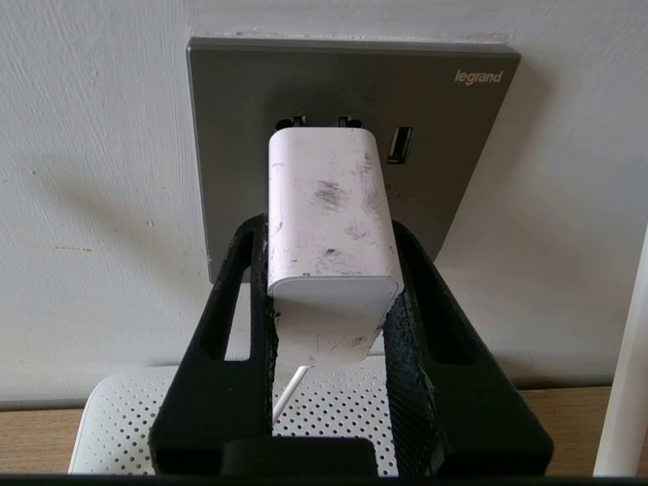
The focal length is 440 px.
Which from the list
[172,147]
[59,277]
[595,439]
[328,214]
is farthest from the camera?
[595,439]

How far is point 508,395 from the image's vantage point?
0.08 metres

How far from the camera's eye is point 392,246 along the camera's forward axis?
102 millimetres

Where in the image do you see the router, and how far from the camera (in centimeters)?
(122,418), 18.7 centimeters

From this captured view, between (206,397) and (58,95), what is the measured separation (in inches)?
3.85

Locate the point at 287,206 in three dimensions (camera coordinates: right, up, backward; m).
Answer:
(-0.009, 0.009, -0.104)

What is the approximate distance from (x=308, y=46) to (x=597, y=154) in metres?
0.11

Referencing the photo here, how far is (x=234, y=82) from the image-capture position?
11.4 cm

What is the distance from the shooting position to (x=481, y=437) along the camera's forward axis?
70mm

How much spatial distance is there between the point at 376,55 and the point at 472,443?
0.09 meters

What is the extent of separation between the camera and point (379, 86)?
0.12 metres

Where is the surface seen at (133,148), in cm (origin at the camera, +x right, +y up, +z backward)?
(-5.9, 2.9, -13.1)

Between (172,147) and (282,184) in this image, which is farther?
(172,147)

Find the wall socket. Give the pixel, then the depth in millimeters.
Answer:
[352, 88], 120 millimeters

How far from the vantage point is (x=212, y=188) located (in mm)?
136

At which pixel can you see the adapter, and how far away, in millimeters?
[329, 208], 104 millimeters

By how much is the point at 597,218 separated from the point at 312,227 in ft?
0.44

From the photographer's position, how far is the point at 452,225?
17.1 centimetres

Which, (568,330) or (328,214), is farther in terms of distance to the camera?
(568,330)

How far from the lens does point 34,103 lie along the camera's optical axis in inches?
4.64
